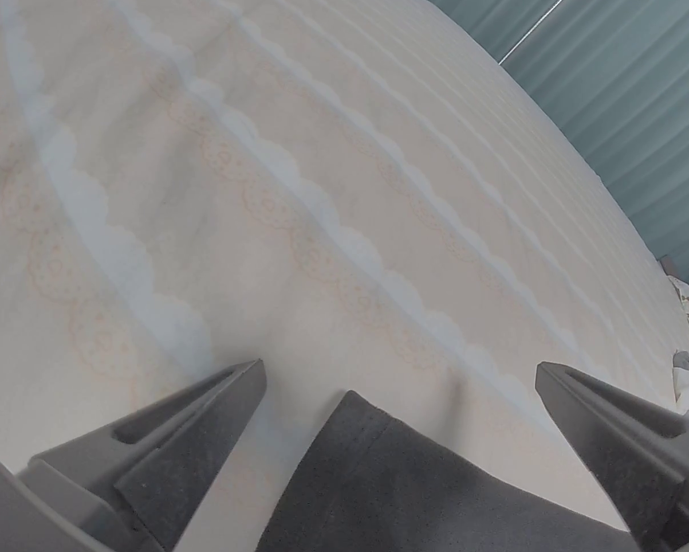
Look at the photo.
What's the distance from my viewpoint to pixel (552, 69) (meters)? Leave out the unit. 0.885
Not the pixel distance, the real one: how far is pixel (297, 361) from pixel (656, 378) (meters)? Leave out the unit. 0.488
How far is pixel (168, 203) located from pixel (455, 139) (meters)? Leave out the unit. 0.246
